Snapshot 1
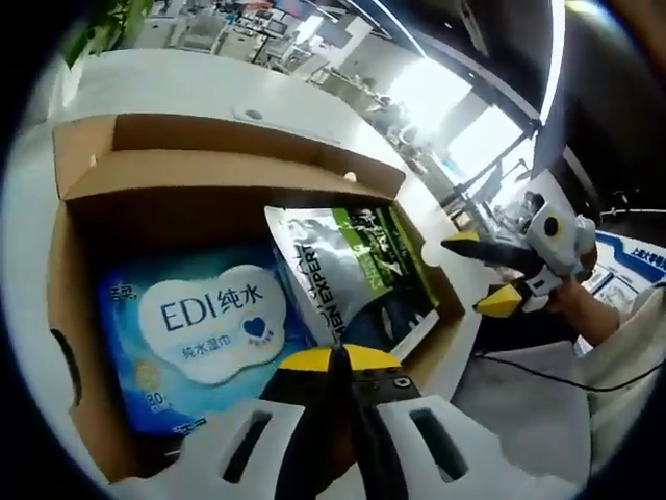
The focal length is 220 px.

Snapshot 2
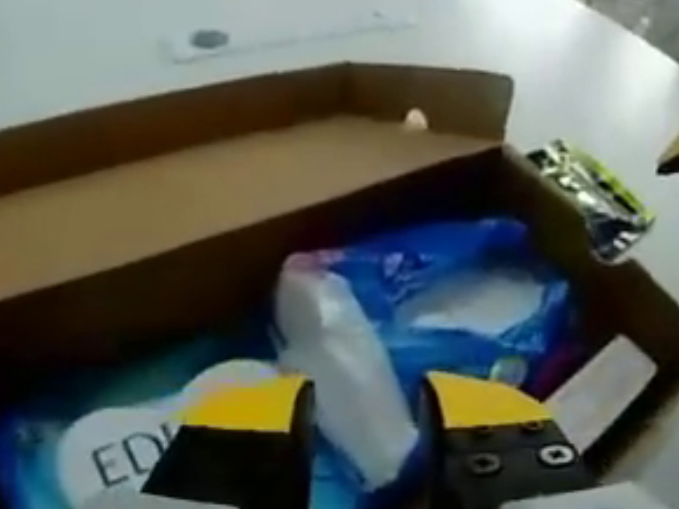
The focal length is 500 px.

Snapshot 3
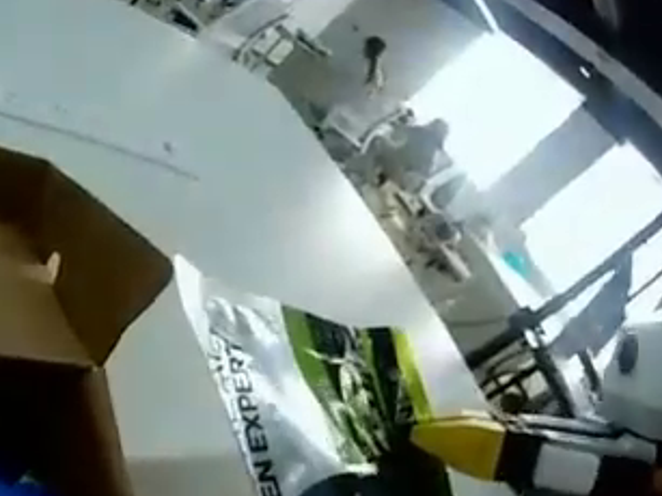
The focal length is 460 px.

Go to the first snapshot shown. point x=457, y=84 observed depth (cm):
346.9
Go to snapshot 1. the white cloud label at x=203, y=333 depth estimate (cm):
10.6
